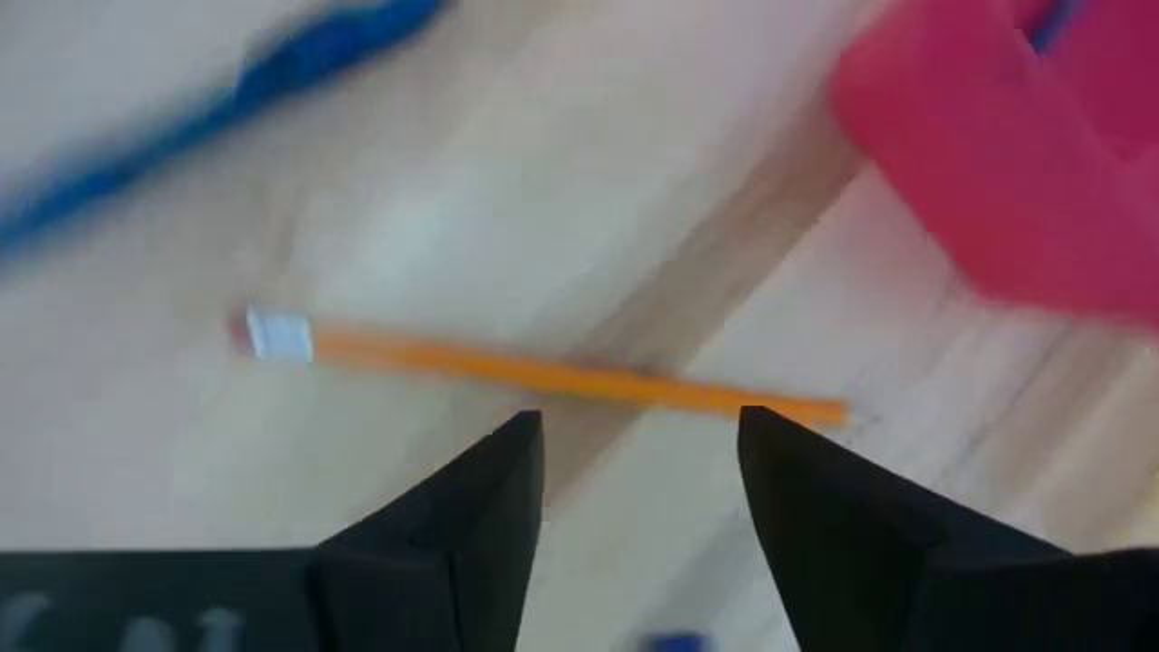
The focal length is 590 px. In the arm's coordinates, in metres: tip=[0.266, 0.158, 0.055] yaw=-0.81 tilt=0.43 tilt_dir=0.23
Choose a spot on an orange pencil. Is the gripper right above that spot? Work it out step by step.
Orange pencil: at (545, 373)
Going straight down, the gripper lands at: (572, 402)
Offset right in the picture ≈ -0.008 m
Offset up in the picture ≈ 0.009 m
Picture right, in the arm's axes = (cos(yaw), sin(yaw)) = (cos(-0.81), sin(-0.81)) = (0.689, -0.724)
Picture up, in the arm's axes = (-sin(yaw), cos(yaw)) = (0.724, 0.689)
Move = offset right × picture right + offset up × picture up = -0.008 × (0.689, -0.724) + 0.009 × (0.724, 0.689) = (0.001, 0.012) m
Goal = tip + move = (0.266, 0.158) + (0.001, 0.012) = (0.267, 0.170) m
Distance to move = √(0.001² + 0.012²) = 0.012 m
Lined up (within 0.02 m)? 0.012 < 0.02, so yes
